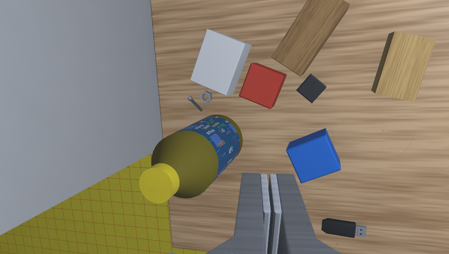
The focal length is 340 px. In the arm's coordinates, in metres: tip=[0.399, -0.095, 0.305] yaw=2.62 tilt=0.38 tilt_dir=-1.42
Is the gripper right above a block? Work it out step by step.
Block: pixel (311, 88)
Going straight down, the gripper lands at: (308, 100)
Error right in the picture ~ 0.002 m
Error up in the picture ~ 0.013 m
Picture right, in the arm's axes = (cos(yaw), sin(yaw)) = (cos(2.62), sin(2.62)) = (-0.867, 0.498)
Picture up, in the arm's axes = (-sin(yaw), cos(yaw)) = (-0.498, -0.867)
Move = error right * picture right + error up * picture up = 0.002 * (-0.867, 0.498) + 0.013 * (-0.498, -0.867) = (-0.008, -0.010) m
New position = tip + move = (0.399, -0.095) + (-0.008, -0.010) = (0.391, -0.105) m
Distance to move = sqrt((-0.008)**2 + (-0.010)**2) = 0.013 m
Lined up (within 0.02 m)? 0.013 < 0.02, so yes
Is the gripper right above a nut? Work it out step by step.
Nut: pixel (203, 98)
Going straight down, the gripper lands at: (308, 100)
Error right in the picture ~ -0.128 m
Error up in the picture ~ -0.006 m
Picture right, in the arm's axes = (cos(yaw), sin(yaw)) = (cos(2.62), sin(2.62)) = (-0.867, 0.498)
Picture up, in the arm's axes = (-sin(yaw), cos(yaw)) = (-0.498, -0.867)
Move = error right * picture right + error up * picture up = -0.128 * (-0.867, 0.498) + (-0.006) * (-0.498, -0.867) = (0.114, -0.059) m
New position = tip + move = (0.399, -0.095) + (0.114, -0.059) = (0.513, -0.154) m
Distance to move = sqrt(0.114**2 + (-0.059)**2) = 0.128 m
Lined up (within 0.02 m)? 0.128 >= 0.02, so no
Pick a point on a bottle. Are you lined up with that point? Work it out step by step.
Bottle: pixel (191, 159)
Going straight down, the gripper lands at: (308, 100)
Error right in the picture ~ -0.092 m
Error up in the picture ~ -0.043 m
Picture right, in the arm's axes = (cos(yaw), sin(yaw)) = (cos(2.62), sin(2.62)) = (-0.867, 0.498)
Picture up, in the arm's axes = (-sin(yaw), cos(yaw)) = (-0.498, -0.867)
Move = error right * picture right + error up * picture up = -0.092 * (-0.867, 0.498) + (-0.043) * (-0.498, -0.867) = (0.101, -0.009) m
New position = tip + move = (0.399, -0.095) + (0.101, -0.009) = (0.500, -0.104) m
Distance to move = sqrt(0.101**2 + (-0.009)**2) = 0.101 m
Lined up (within 0.02 m)? 0.101 >= 0.02, so no
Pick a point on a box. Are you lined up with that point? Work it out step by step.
Box: pixel (219, 62)
Going straight down, the gripper lands at: (308, 100)
Error right in the picture ~ -0.097 m
Error up in the picture ~ 0.038 m
Picture right, in the arm's axes = (cos(yaw), sin(yaw)) = (cos(2.62), sin(2.62)) = (-0.867, 0.498)
Picture up, in the arm's axes = (-sin(yaw), cos(yaw)) = (-0.498, -0.867)
Move = error right * picture right + error up * picture up = -0.097 * (-0.867, 0.498) + 0.038 * (-0.498, -0.867) = (0.065, -0.081) m
New position = tip + move = (0.399, -0.095) + (0.065, -0.081) = (0.464, -0.176) m
Distance to move = sqrt(0.065**2 + (-0.081)**2) = 0.104 m
Lined up (within 0.02 m)? 0.104 >= 0.02, so no
